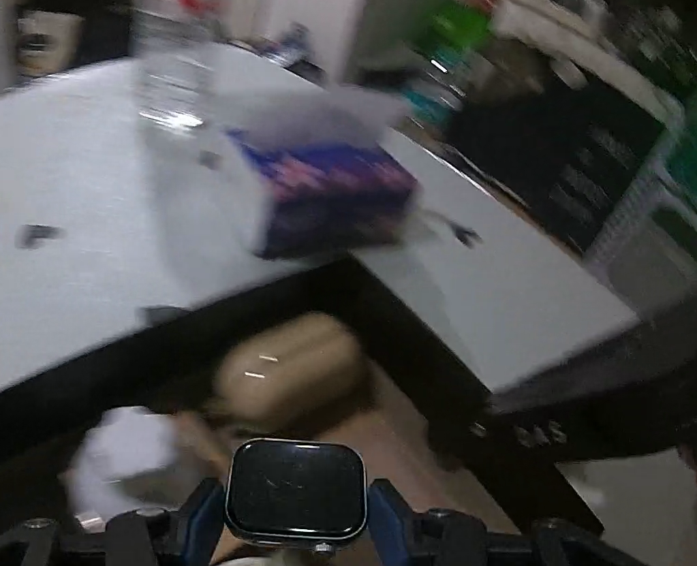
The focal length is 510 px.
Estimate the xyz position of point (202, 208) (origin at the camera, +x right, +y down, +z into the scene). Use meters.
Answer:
(-0.098, -0.053, 0.338)

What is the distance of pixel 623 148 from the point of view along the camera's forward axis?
47.17 inches

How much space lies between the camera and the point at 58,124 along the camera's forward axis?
381mm

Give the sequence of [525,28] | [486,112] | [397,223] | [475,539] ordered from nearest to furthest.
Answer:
[475,539], [397,223], [525,28], [486,112]

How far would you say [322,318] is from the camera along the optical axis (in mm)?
236

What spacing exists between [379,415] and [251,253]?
13.8 cm

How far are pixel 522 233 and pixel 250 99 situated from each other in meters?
0.29

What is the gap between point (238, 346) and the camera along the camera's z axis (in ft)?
0.73

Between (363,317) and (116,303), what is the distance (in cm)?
13.6

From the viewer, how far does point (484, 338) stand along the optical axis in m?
0.32

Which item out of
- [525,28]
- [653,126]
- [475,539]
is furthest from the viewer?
[525,28]

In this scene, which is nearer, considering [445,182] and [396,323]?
[396,323]

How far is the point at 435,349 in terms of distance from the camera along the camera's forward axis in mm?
213

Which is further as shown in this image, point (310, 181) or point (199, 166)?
point (199, 166)

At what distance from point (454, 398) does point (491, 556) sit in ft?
0.42

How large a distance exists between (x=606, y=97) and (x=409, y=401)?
4.256 ft

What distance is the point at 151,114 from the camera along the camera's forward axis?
403 mm

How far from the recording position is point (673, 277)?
3.841ft

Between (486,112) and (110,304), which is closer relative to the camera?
(110,304)

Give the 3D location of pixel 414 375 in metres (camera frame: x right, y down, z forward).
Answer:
(0.030, 0.041, 0.225)

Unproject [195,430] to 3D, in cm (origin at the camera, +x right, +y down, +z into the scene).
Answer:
(-6.3, 6.0, 19.6)

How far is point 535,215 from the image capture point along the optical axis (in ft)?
4.83

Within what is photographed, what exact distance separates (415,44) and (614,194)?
0.86 meters
